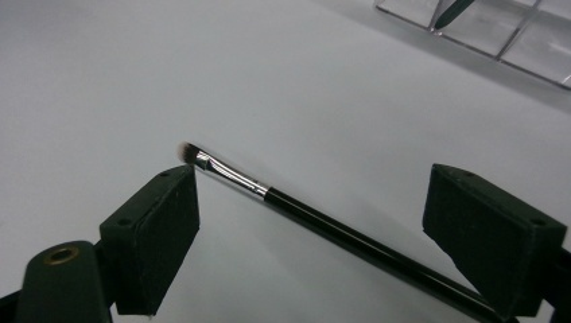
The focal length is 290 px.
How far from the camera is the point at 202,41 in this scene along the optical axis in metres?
0.190

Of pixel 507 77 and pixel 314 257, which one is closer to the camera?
pixel 314 257

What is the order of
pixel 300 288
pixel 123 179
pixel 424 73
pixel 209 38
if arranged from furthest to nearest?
pixel 209 38 → pixel 424 73 → pixel 123 179 → pixel 300 288

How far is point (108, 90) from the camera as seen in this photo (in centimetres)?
17.4

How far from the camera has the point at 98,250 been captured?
62 mm

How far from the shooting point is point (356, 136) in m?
0.146

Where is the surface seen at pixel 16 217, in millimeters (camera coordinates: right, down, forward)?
(-126, 26, 137)

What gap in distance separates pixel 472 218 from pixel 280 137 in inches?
3.66

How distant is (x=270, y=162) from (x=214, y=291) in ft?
0.200

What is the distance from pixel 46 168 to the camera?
14.9 centimetres

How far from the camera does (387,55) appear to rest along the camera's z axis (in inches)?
6.78

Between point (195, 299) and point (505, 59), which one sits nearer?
point (195, 299)

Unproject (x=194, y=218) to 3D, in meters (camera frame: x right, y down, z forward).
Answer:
(-0.027, 0.018, 0.089)

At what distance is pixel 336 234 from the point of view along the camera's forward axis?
12.0 cm

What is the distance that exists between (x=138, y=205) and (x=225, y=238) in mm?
62

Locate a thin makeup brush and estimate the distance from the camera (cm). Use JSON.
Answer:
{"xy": [303, 207], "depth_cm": 12.5}

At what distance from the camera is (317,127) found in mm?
150

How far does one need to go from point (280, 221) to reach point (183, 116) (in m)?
0.081
